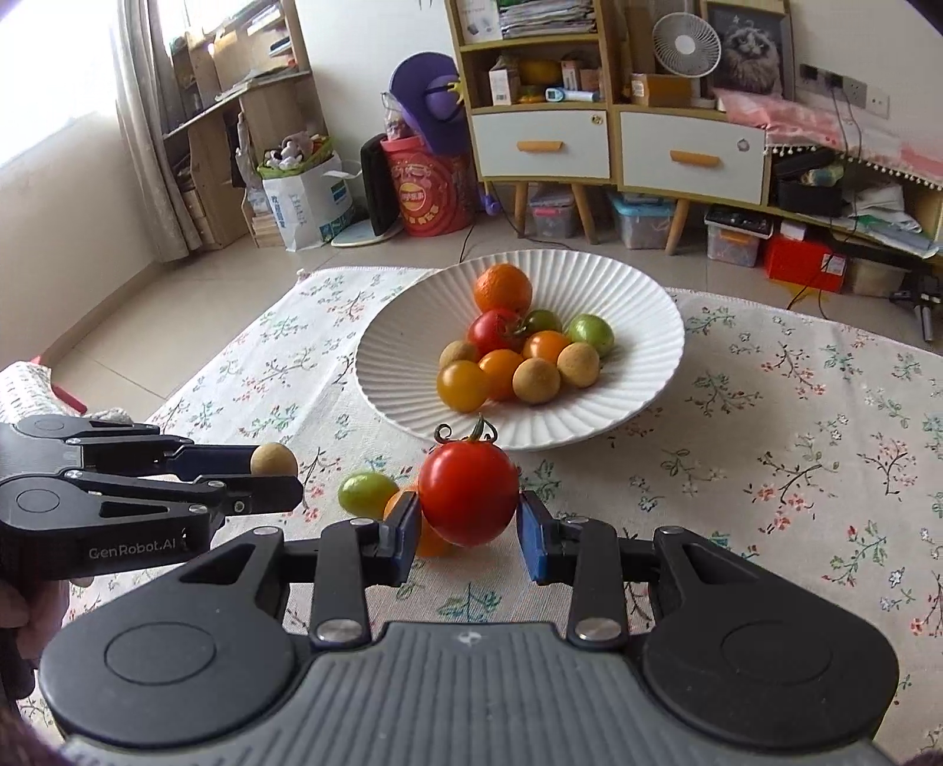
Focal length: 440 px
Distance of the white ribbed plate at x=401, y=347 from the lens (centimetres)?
Around 29.4 centimetres.
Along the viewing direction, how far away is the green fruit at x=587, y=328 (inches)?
Around 10.0 inches.
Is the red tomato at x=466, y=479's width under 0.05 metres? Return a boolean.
True
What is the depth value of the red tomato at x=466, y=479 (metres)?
Around 0.129 metres.
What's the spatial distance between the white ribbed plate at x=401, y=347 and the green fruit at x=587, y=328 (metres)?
Around 0.124 metres.
